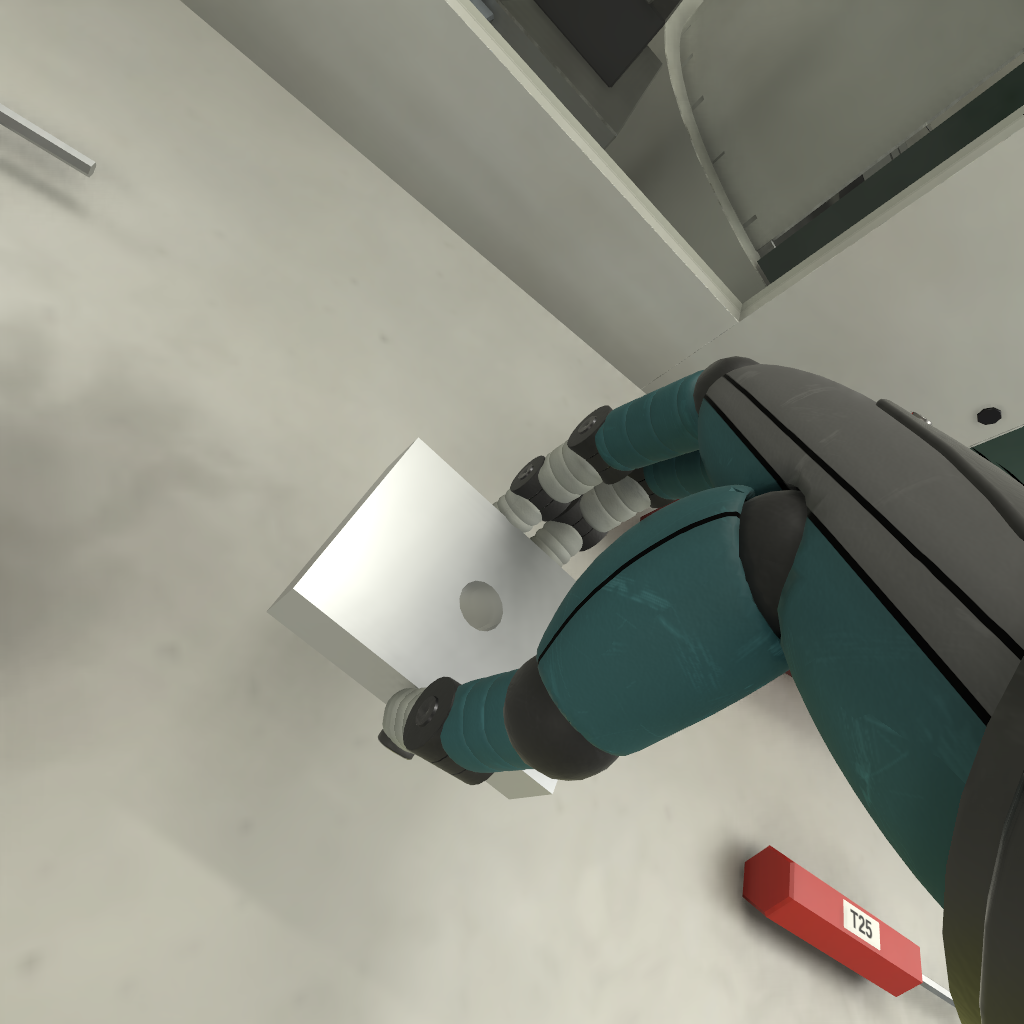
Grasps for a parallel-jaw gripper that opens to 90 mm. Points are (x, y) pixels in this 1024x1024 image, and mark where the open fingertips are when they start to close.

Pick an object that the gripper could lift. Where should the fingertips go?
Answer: [[819, 991], [820, 875]]

